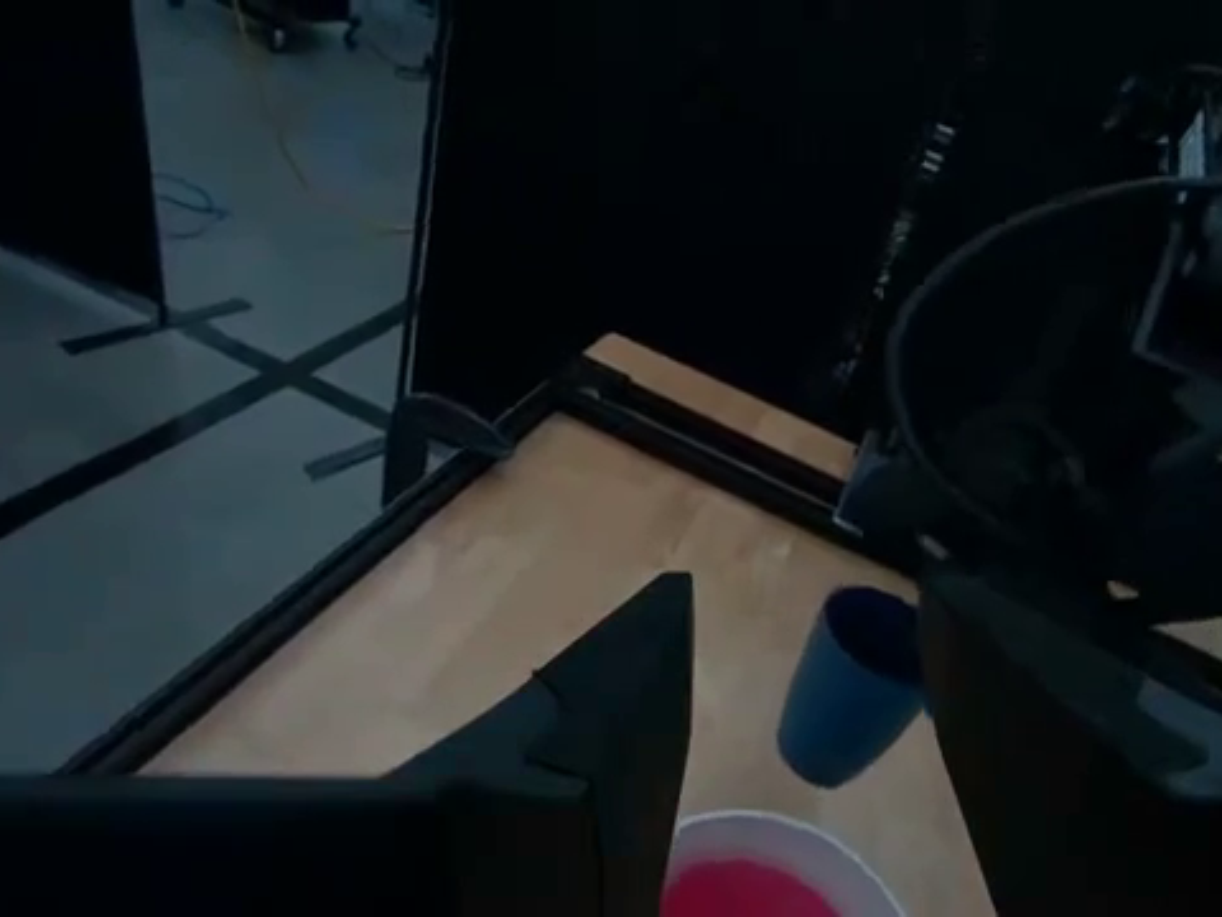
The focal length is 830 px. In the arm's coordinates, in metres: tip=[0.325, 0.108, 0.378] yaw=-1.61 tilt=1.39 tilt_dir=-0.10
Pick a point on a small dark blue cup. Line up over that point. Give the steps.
Small dark blue cup: at (849, 686)
Spot straight below the gripper: below the image
Error right in the image ≈ 0.132 m
Error up in the image ≈ 0.235 m
Image right, in the arm's axes = (cos(yaw), sin(yaw)) = (cos(-1.61), sin(-1.61)) = (-0.039, -0.999)
Image up, in the arm's axes = (-sin(yaw), cos(yaw)) = (0.999, -0.039)
Move = error right × image right + error up × image up = 0.132 × (-0.039, -0.999) + 0.235 × (0.999, -0.039) = (0.230, -0.141) m
New position = tip + move = (0.325, 0.108) + (0.230, -0.141) = (0.555, -0.033) m
Distance to move = √(0.230² + (-0.141)²) = 0.270 m
Lined up already (within 0.02 m)? 0.270 ≥ 0.02, so no
